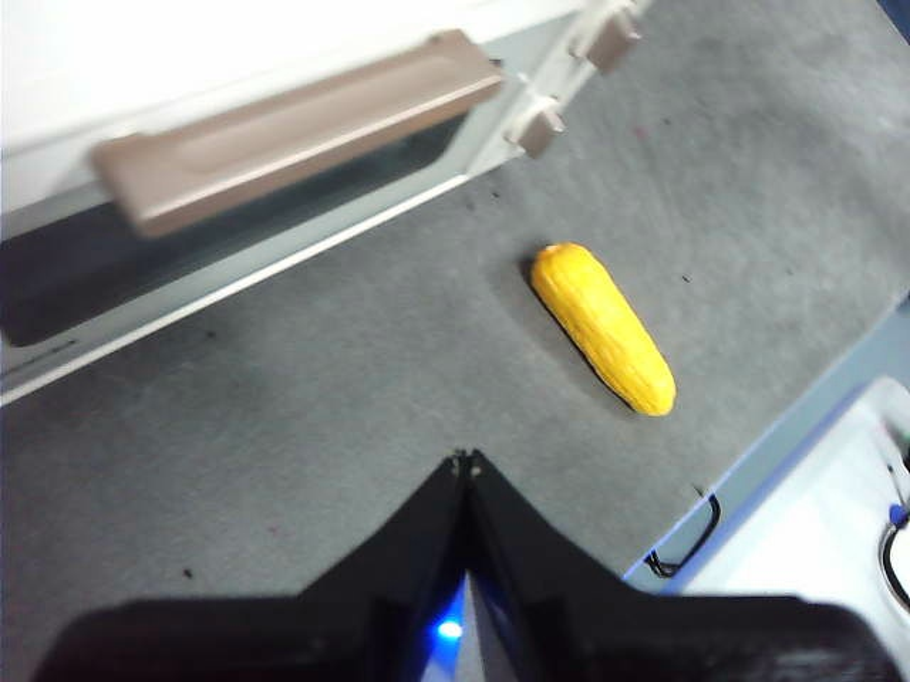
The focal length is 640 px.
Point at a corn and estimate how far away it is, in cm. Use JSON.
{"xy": [602, 328], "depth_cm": 41.6}
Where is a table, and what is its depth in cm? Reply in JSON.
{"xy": [356, 382], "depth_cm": 37.6}
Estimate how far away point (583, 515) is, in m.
0.40
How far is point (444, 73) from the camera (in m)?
0.22
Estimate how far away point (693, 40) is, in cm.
60.1
